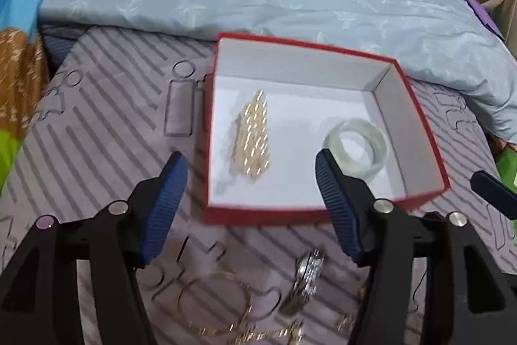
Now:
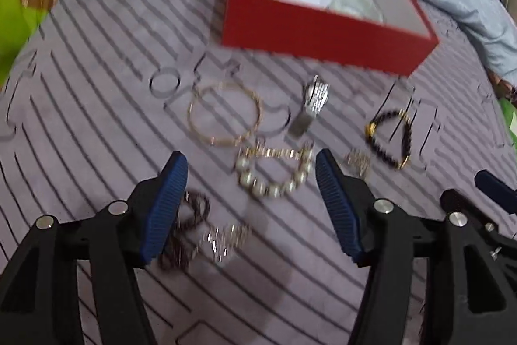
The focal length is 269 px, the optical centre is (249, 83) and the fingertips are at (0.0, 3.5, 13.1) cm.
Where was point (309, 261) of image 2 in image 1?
out of view
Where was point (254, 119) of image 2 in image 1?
[244, 306]
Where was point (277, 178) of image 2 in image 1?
out of view
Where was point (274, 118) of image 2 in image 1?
[264, 301]
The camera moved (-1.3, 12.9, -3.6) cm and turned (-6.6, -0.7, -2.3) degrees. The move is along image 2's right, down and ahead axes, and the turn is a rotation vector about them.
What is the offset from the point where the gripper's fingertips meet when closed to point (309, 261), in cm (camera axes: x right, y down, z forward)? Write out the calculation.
In image 1: out of view, so can't triangulate
Estimated depth ≈ 15.8 cm
Right of the camera ≈ 4.2 cm
Down from the camera ≈ 12.6 cm
From the fingertips = (right, down, depth) − fingertips = (4.2, 12.6, 15.8) − (0.0, 3.5, 13.1) = (4.2, 9.1, 2.7) cm
Between the fingers? no
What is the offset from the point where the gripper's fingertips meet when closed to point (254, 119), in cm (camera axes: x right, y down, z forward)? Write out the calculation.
In image 1: (244, 306)
Lens distortion: too large to triangulate
Estimated depth ≈ 21.7 cm
Right of the camera = (x − centre x) × depth ÷ focal length = (254 − 249) × 21.7 ÷ 269 = 0.4 cm
Down from the camera = (y − centre y) × depth ÷ focal length = (119 − 83) × 21.7 ÷ 269 = 2.9 cm
From the fingertips = (right, down, depth) − fingertips = (0.4, 2.9, 21.7) − (0.0, 3.5, 13.1) = (0.4, -0.6, 8.6) cm
Between the fingers? no
